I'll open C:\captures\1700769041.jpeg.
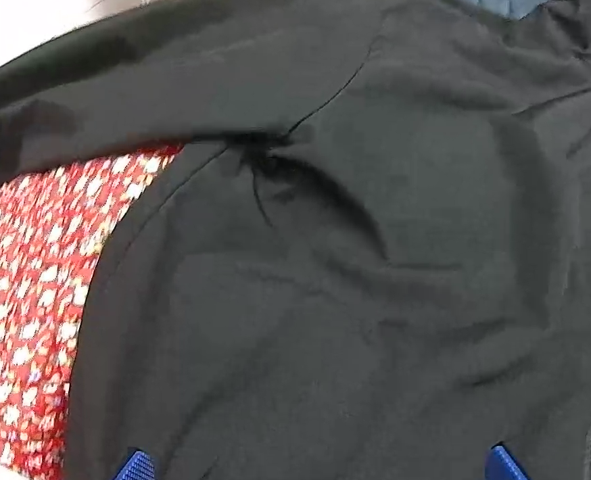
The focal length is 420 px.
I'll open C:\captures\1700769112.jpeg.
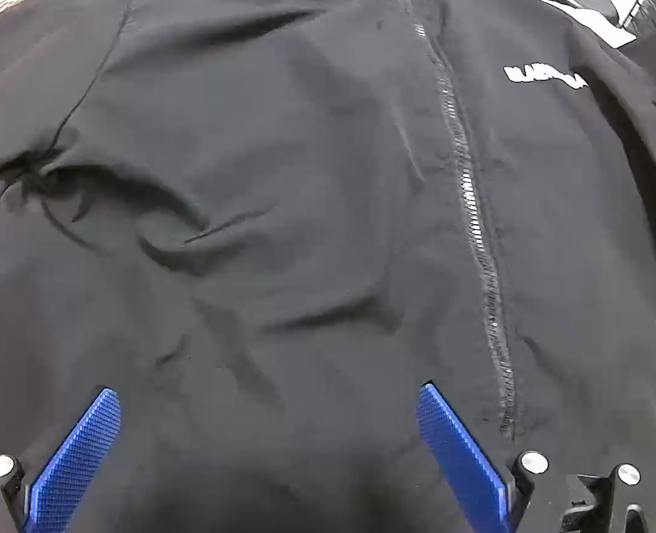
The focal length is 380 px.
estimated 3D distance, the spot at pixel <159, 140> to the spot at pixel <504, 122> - 263 mm
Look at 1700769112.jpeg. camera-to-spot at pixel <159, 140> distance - 209 mm
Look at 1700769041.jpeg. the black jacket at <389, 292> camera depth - 243 mm
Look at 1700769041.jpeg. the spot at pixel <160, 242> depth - 241 mm
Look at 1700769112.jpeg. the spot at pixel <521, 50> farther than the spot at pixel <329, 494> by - 94 mm
